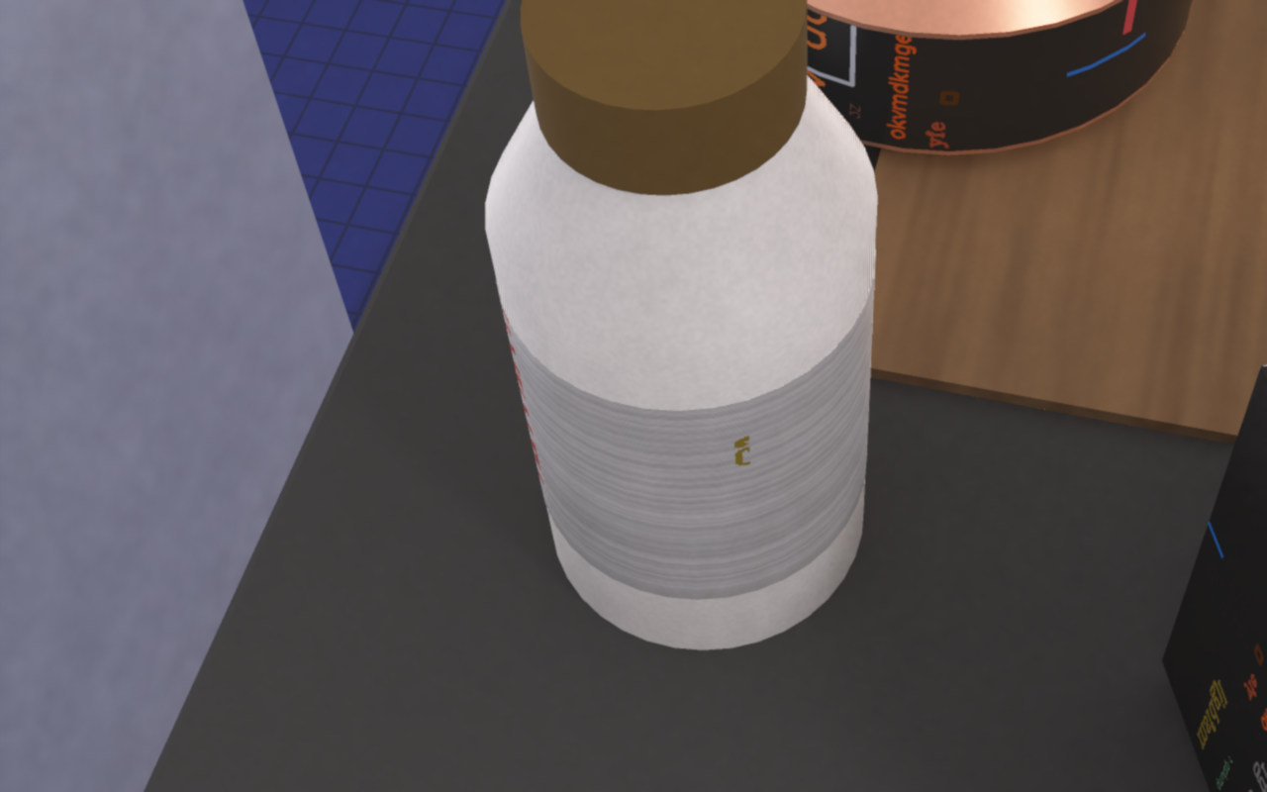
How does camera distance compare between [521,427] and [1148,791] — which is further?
[521,427]

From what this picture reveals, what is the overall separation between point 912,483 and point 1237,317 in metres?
0.058

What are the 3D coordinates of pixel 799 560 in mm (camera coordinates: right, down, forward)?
(22, 22, 253)

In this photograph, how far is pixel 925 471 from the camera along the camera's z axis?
0.280 meters

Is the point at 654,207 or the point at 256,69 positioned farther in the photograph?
the point at 256,69

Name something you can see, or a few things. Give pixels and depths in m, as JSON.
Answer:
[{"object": "bottle", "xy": [689, 311], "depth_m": 0.206}]

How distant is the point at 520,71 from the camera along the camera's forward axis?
33.4cm

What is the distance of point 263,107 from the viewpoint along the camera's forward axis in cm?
104.1

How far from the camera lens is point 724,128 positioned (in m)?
0.192

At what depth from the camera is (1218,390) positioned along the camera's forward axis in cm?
28.2

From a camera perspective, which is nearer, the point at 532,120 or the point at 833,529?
the point at 532,120

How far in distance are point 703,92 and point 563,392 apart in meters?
0.048

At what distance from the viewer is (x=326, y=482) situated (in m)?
0.287

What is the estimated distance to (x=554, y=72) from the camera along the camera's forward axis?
192 mm

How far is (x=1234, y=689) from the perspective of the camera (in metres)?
0.228

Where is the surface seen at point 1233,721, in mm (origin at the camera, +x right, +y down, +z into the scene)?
(73, 40, 230)

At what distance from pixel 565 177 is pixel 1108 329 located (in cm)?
11.8

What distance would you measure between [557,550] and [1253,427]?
10.6cm
